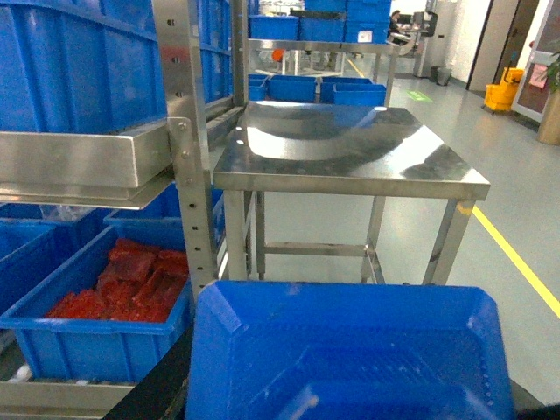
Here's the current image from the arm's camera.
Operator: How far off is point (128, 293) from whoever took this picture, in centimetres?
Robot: Its depth is about 94.6cm.
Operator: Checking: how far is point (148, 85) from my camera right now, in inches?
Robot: 27.8in or so.
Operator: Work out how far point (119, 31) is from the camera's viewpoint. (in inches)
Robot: I'd say 22.8in.
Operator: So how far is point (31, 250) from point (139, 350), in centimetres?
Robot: Estimated: 55.7cm.
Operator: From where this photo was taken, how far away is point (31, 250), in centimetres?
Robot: The camera is 102.9cm from point (31, 250).
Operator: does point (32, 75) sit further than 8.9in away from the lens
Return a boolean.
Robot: True
